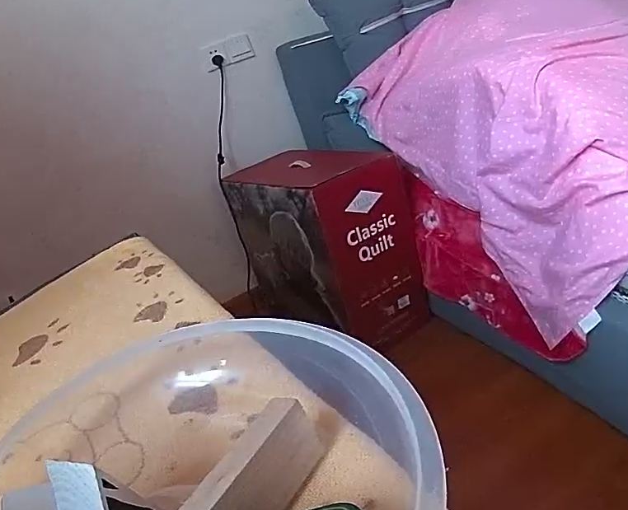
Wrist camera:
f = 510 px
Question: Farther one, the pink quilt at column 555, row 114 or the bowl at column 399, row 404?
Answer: the pink quilt

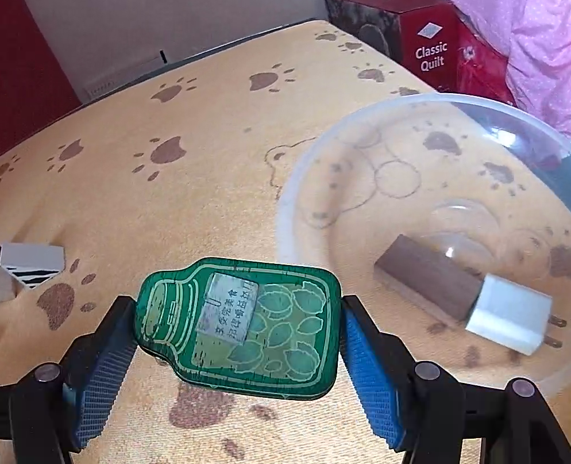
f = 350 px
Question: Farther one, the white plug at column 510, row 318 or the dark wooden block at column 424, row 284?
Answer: the dark wooden block

